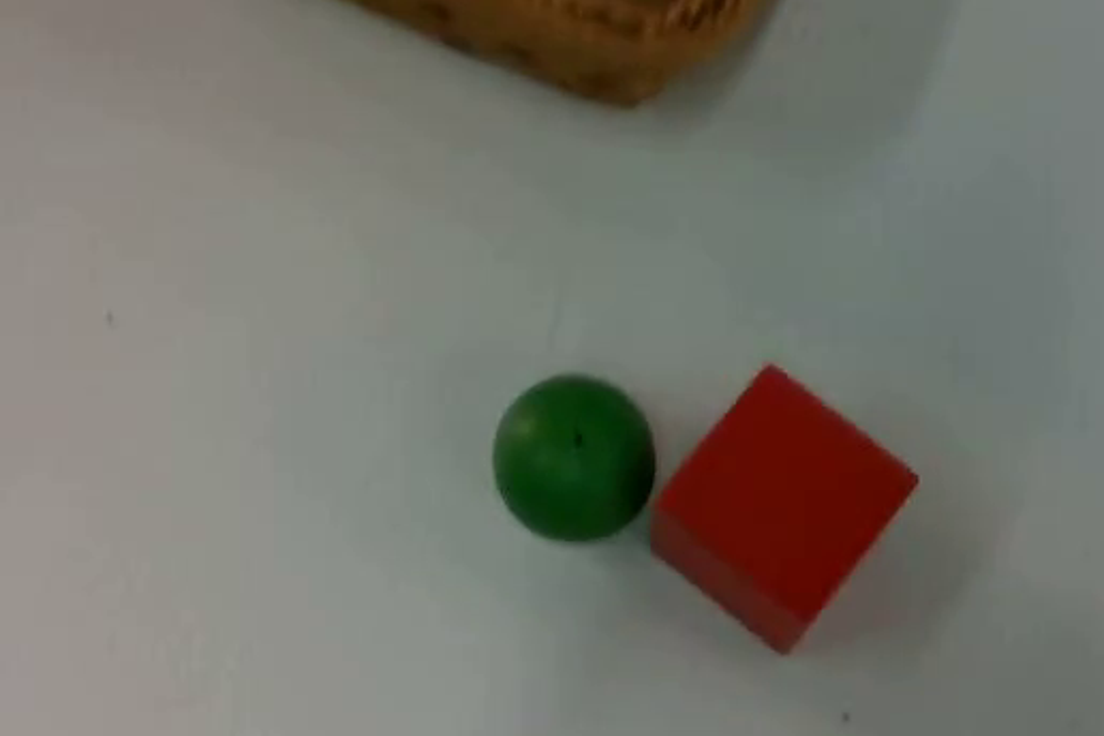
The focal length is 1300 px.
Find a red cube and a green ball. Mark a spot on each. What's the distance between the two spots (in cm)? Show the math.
Red cube: pixel (784, 503), depth ≈ 32.5 cm
Green ball: pixel (574, 458), depth ≈ 33.3 cm
Difference across the image ≈ 5.4 cm
Depth difference = 33.3 - 32.5 = 0.8 cm
Total distance = √(difference across the image² + depth difference²) = √(5.4² + 0.8²) = 5.5 cm
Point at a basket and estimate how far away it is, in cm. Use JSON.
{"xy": [578, 24], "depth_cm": 33.4}
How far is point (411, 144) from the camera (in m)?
0.399
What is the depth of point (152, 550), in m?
0.361
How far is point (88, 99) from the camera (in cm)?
39.5
